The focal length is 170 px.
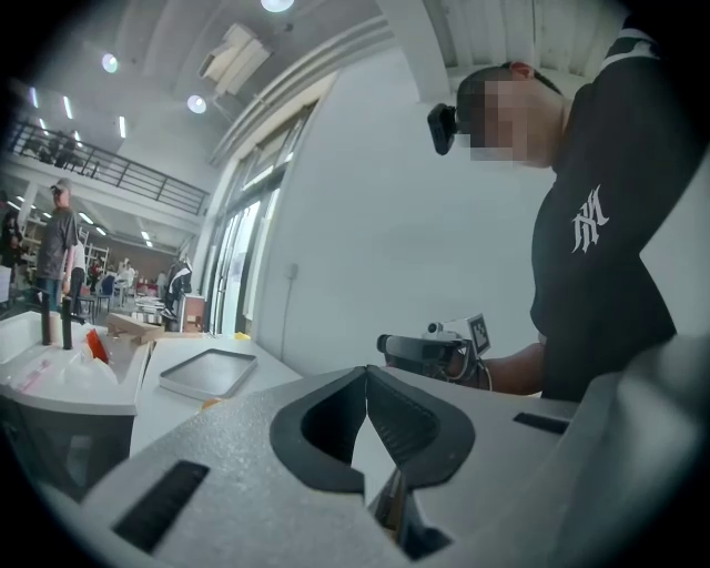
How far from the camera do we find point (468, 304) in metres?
0.54

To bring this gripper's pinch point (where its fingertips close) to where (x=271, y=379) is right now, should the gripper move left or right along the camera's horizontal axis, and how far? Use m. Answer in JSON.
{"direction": "left", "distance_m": 0.364}

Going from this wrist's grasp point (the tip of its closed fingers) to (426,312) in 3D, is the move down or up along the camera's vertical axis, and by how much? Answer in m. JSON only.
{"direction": "down", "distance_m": 0.054}

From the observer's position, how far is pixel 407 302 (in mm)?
647

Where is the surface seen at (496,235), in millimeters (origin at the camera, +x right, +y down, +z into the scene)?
(524, -185, 517)

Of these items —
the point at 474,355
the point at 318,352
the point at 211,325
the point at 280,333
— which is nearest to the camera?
the point at 474,355

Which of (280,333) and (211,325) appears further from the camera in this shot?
(211,325)

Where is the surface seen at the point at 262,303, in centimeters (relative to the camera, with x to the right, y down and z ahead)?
(-69.5, 13.9, 110.9)

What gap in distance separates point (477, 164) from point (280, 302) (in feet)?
4.32

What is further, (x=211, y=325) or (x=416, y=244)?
(x=211, y=325)

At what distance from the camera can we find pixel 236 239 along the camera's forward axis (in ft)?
7.29

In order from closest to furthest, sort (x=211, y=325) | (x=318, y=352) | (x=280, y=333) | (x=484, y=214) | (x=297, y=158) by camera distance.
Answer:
(x=484, y=214) < (x=318, y=352) < (x=280, y=333) < (x=297, y=158) < (x=211, y=325)

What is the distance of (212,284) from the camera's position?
2.45 metres

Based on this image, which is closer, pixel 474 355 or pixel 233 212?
pixel 474 355

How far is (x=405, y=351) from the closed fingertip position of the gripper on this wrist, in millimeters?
104

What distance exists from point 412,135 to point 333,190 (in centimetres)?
57.1

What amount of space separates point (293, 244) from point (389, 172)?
0.72 metres

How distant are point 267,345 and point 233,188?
4239mm

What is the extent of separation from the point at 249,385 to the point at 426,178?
1149 mm

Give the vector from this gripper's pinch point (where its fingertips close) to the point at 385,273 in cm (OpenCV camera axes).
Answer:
(10.8, -10.0, 60.0)

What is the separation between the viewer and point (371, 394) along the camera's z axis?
0.09m

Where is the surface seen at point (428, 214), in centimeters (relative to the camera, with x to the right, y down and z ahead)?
(30.1, -29.9, 65.6)

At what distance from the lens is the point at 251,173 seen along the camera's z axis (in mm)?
2909

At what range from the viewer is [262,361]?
0.74m

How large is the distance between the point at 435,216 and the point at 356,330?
599 millimetres

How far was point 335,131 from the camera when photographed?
3.541 feet

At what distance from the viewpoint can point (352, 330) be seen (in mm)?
744
